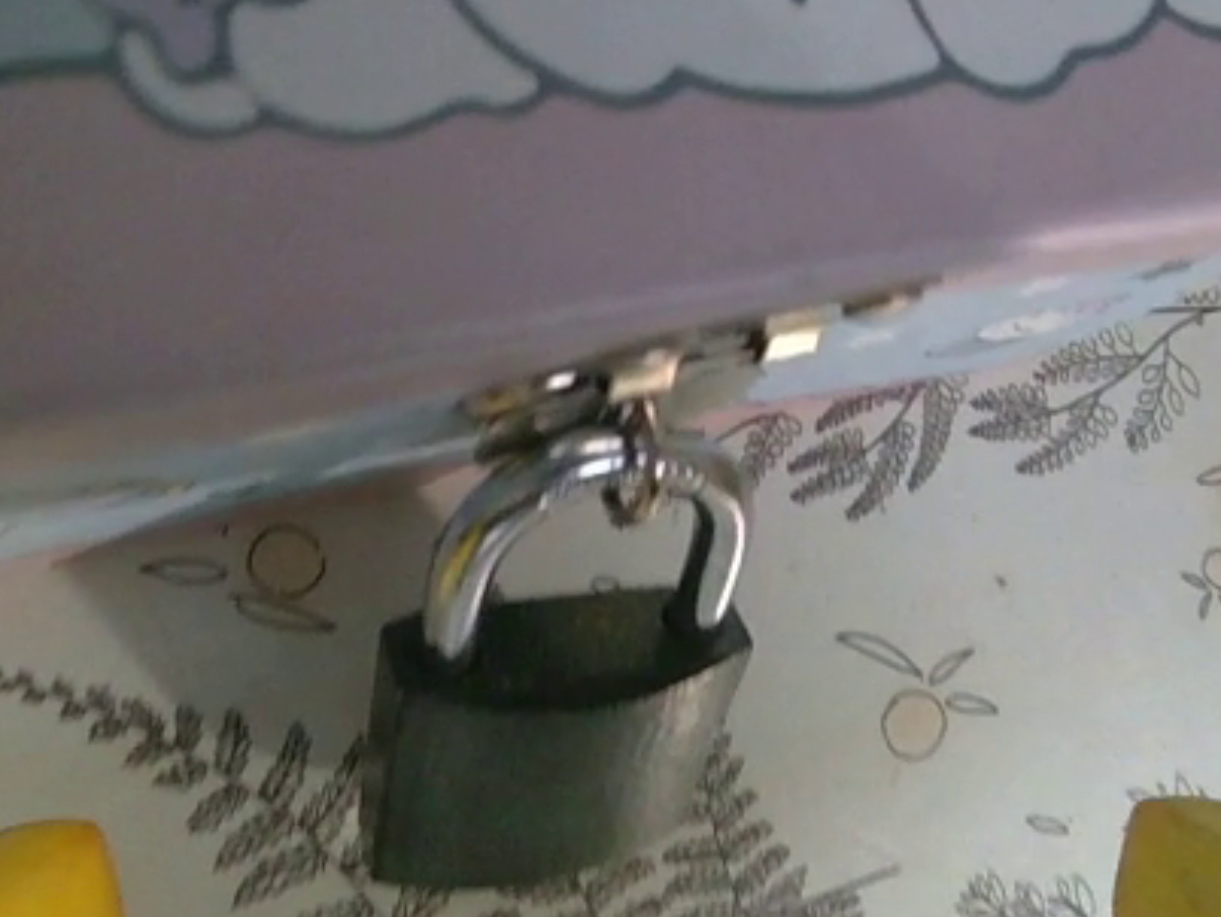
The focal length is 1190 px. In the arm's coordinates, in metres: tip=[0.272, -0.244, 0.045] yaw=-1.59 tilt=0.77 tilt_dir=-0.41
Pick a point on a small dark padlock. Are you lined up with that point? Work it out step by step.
Small dark padlock: pixel (554, 727)
Spot straight below the gripper: (575, 859)
Offset right in the image ≈ -0.004 m
Offset up in the image ≈ 0.011 m
Image right, in the arm's axes = (cos(yaw), sin(yaw)) = (cos(-1.59), sin(-1.59)) = (-0.019, -1.000)
Image up, in the arm's axes = (-sin(yaw), cos(yaw)) = (1.000, -0.019)
Move = offset right × image right + offset up × image up = -0.004 × (-0.019, -1.000) + 0.011 × (1.000, -0.019) = (0.011, 0.004) m
New position = tip + move = (0.272, -0.244) + (0.011, 0.004) = (0.283, -0.240) m
Distance to move = √(0.011² + 0.004²) = 0.012 m
Lined up (within 0.02 m)? 0.012 < 0.02, so yes
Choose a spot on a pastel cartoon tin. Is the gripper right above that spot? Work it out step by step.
Pastel cartoon tin: pixel (523, 229)
Spot straight below the gripper: (575, 859)
Offset right in the image ≈ -0.021 m
Offset up in the image ≈ 0.032 m
Image right, in the arm's axes = (cos(yaw), sin(yaw)) = (cos(-1.59), sin(-1.59)) = (-0.019, -1.000)
Image up, in the arm's axes = (-sin(yaw), cos(yaw)) = (1.000, -0.019)
Move = offset right × image right + offset up × image up = -0.021 × (-0.019, -1.000) + 0.032 × (1.000, -0.019) = (0.032, 0.020) m
New position = tip + move = (0.272, -0.244) + (0.032, 0.020) = (0.304, -0.224) m
Distance to move = √(0.032² + 0.020²) = 0.038 m
Lined up (within 0.02 m)? 0.038 ≥ 0.02, so no
